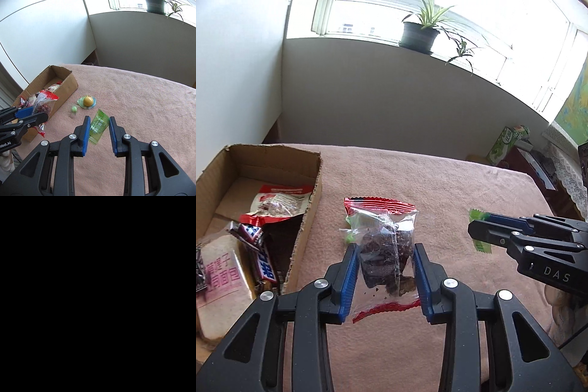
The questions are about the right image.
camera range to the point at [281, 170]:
226 mm
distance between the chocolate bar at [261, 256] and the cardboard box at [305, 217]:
66 mm
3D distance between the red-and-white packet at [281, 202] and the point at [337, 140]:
670 mm
